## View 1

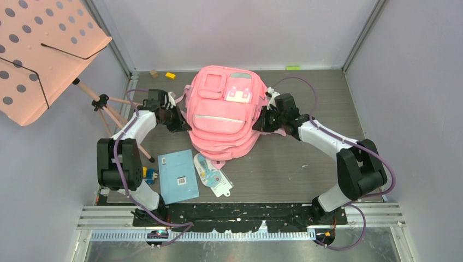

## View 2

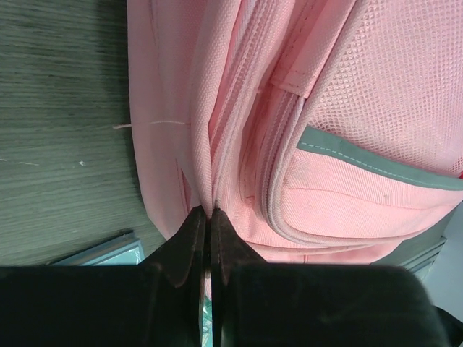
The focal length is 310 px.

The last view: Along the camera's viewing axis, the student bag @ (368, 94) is 128 millimetres out.
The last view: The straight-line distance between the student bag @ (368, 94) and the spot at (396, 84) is 13 millimetres.
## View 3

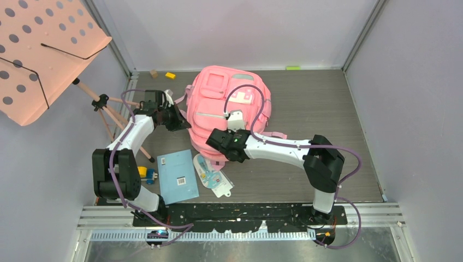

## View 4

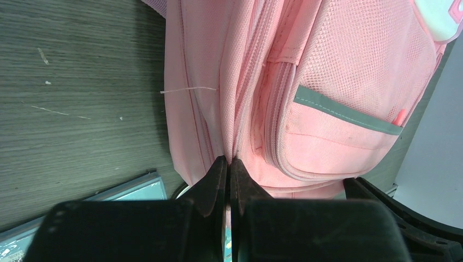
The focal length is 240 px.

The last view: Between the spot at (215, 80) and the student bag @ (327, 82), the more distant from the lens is the student bag @ (327, 82).
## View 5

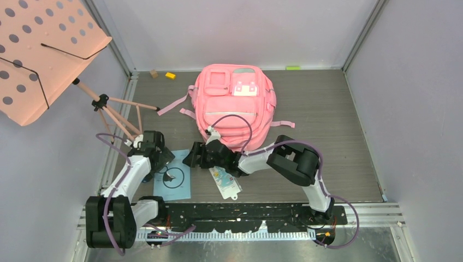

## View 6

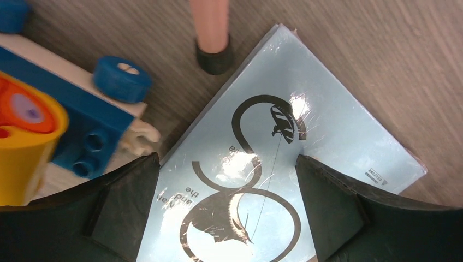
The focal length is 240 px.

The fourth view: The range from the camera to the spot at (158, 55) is 200 millimetres.
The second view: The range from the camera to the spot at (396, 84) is 129 millimetres.
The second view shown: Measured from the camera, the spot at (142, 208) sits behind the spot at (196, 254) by 134 millimetres.
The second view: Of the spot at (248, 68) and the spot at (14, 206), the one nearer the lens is the spot at (248, 68).
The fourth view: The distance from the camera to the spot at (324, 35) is 138 millimetres.
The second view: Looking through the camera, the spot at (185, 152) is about 127 millimetres away.
